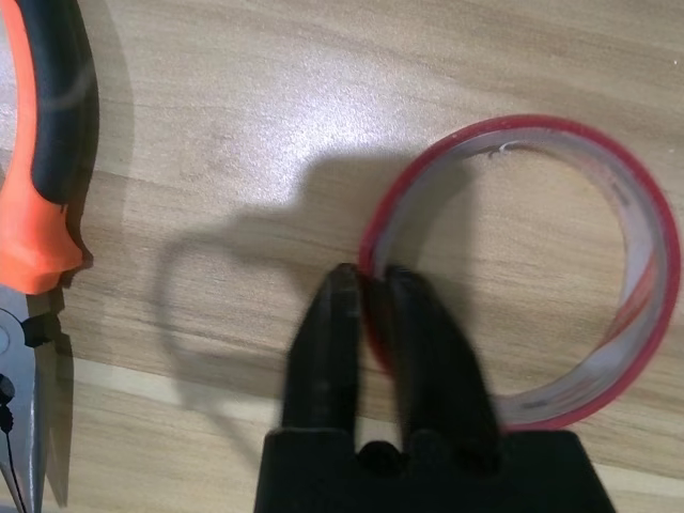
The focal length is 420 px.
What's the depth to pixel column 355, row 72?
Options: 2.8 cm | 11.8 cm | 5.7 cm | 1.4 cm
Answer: 11.8 cm
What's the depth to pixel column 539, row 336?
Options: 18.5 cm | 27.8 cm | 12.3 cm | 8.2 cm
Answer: 12.3 cm
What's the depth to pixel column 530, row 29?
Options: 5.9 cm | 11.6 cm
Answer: 11.6 cm
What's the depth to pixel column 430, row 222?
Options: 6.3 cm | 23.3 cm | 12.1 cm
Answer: 12.1 cm
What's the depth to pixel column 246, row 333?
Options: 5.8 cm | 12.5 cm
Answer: 12.5 cm
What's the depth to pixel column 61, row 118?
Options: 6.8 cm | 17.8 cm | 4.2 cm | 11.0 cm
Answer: 11.0 cm
